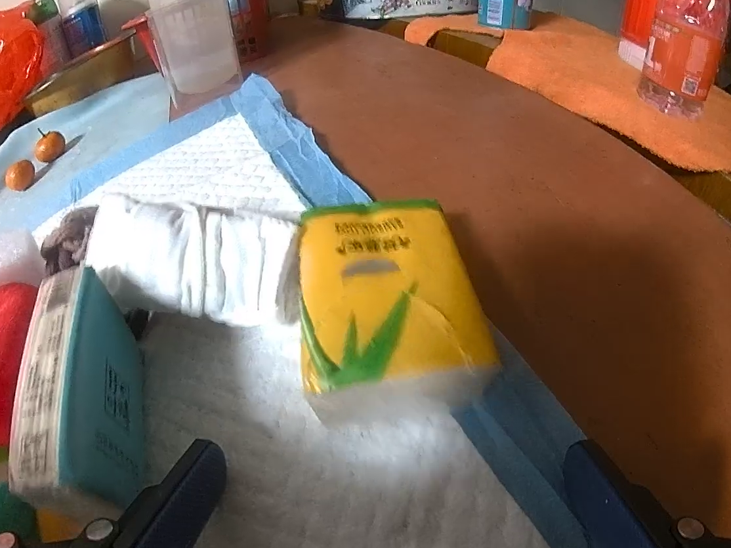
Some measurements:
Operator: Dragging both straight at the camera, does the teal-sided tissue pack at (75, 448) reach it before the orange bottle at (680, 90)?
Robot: Yes.
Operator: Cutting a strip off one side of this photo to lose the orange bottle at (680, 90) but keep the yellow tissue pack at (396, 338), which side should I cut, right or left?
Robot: Right.
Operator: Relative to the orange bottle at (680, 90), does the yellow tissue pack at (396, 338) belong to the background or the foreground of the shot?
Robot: The foreground.
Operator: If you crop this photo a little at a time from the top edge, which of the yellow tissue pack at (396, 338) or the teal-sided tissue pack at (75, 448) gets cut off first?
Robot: The yellow tissue pack.
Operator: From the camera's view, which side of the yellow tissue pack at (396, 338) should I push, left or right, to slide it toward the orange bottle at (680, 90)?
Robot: Left.
